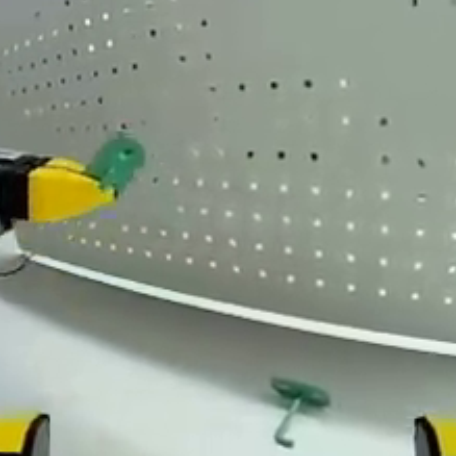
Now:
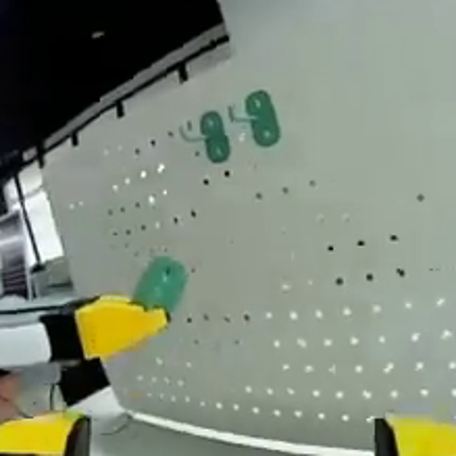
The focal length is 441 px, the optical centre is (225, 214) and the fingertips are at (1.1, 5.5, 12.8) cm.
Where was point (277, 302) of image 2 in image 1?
[186, 167]
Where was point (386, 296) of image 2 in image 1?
[294, 177]
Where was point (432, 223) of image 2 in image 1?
[351, 111]
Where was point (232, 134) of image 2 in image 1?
out of view
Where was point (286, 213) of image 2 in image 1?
[206, 63]
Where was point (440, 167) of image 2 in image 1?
[368, 50]
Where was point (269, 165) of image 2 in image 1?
[194, 1]
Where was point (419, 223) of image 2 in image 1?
[338, 109]
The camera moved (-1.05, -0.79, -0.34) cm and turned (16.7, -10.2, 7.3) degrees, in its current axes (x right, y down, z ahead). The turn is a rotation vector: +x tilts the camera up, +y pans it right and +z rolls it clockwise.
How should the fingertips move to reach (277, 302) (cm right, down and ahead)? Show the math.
Same point in image 1: (186, 167)
Lens distortion: too large to triangulate
Estimated depth ≈ 37.2 cm
Right of the camera ≈ 4.5 cm
Down from the camera ≈ 7.6 cm
From the fingertips = (right, down, depth) − fingertips = (4.5, 7.6, 37.2) − (1.1, 5.5, 12.8) = (3.4, 2.1, 24.4) cm
Would closing now pinch that exact spot? no
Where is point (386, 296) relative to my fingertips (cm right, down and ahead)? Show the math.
Same point in image 1: (294, 177)
Lens distortion: too large to triangulate
Estimated depth ≈ 30.9 cm
Right of the camera ≈ 12.0 cm
Down from the camera ≈ 6.1 cm
From the fingertips = (right, down, depth) − fingertips = (12.0, 6.1, 30.9) − (1.1, 5.5, 12.8) = (10.9, 0.6, 18.1) cm
Would closing now pinch that exact spot? no
